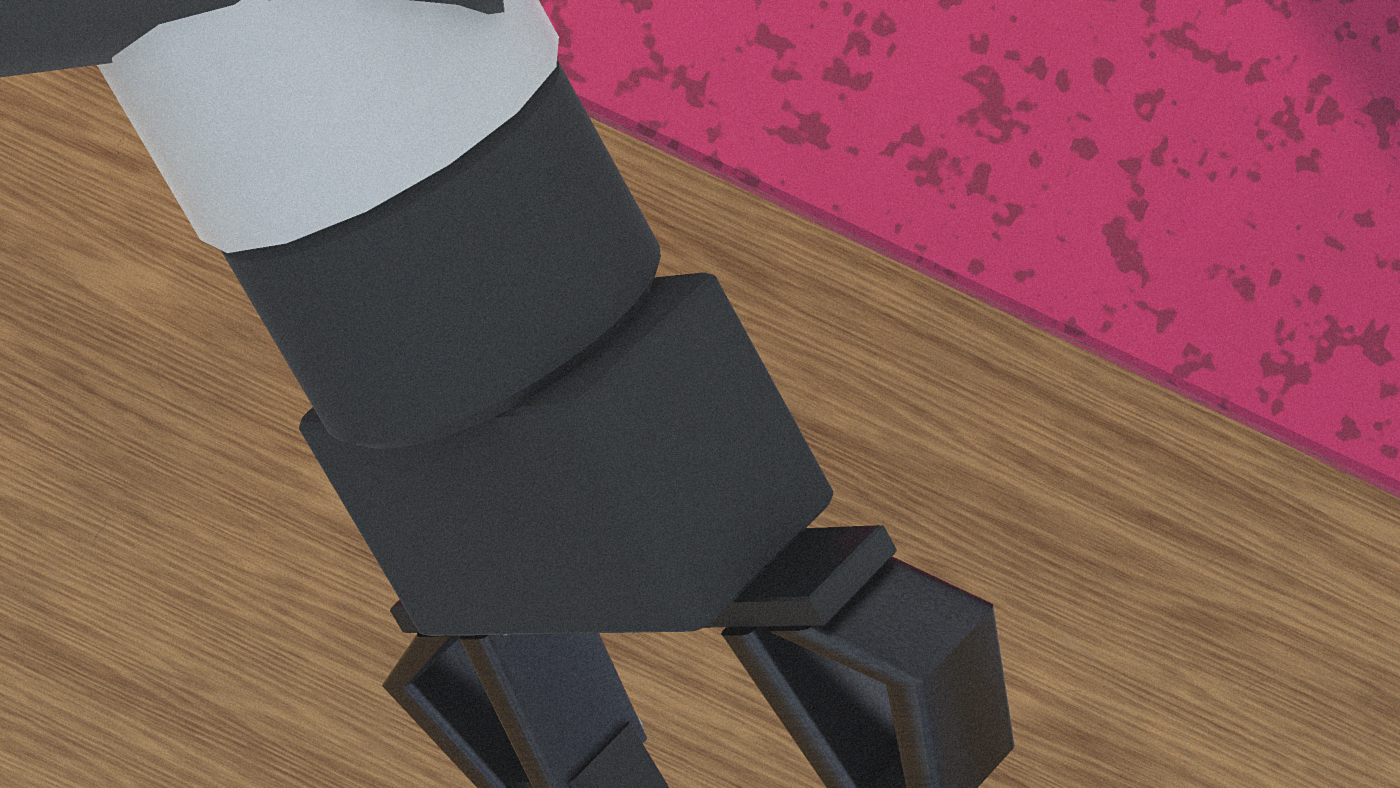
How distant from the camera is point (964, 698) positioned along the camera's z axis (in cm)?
78.0

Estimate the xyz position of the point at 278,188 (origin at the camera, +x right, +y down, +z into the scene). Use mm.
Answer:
(-68, -33, 759)

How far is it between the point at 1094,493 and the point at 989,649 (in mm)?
1181

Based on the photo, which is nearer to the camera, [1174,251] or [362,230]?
[362,230]

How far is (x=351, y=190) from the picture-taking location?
757 mm

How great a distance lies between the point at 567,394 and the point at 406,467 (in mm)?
48

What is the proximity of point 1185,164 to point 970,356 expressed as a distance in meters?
0.848

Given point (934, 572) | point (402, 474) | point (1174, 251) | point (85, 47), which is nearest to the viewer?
point (85, 47)

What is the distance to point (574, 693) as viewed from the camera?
857 millimetres

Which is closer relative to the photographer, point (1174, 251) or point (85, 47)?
point (85, 47)

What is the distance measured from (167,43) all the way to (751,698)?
122.3cm

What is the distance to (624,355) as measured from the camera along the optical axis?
0.773 metres

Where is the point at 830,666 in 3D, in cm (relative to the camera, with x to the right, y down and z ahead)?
(2.2, 4.6, 79.6)

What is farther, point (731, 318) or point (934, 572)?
point (934, 572)

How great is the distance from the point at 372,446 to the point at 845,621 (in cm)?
8.5

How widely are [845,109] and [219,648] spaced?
0.894 m

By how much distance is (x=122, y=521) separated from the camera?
1.957 m

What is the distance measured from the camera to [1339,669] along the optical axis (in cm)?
195.6

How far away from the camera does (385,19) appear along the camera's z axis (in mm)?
751

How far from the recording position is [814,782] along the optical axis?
195.5 centimetres

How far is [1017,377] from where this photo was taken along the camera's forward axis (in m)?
1.958

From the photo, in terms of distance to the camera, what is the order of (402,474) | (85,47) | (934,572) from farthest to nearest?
(934,572)
(402,474)
(85,47)

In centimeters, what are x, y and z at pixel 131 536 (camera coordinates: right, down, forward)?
(-23.6, 5.9, 195.7)
